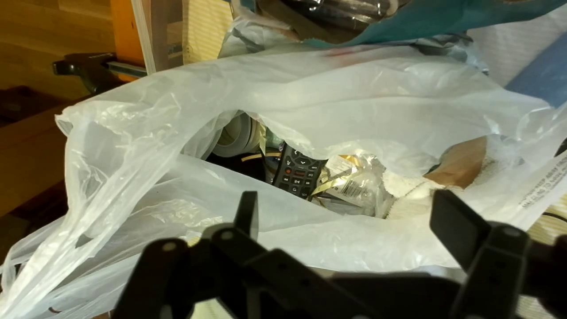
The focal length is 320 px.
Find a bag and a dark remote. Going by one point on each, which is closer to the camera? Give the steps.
Bag: at (390, 102), depth: about 20.8 cm
Dark remote: at (300, 169), depth: about 35.7 cm
Comparison: 20.8 < 35.7
Answer: bag
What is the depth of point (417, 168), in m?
0.257
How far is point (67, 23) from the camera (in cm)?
155.9
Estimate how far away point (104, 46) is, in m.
1.550
